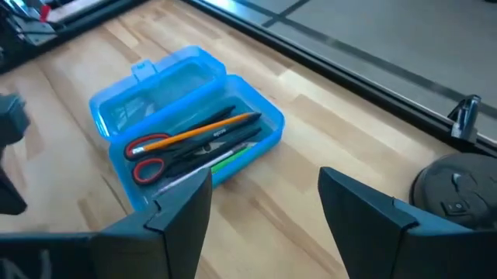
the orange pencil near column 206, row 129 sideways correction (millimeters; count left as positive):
68
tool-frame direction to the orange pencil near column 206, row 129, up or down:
down
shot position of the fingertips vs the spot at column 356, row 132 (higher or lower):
lower
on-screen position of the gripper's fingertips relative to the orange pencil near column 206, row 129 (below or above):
below
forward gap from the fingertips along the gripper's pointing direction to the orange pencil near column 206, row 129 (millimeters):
245
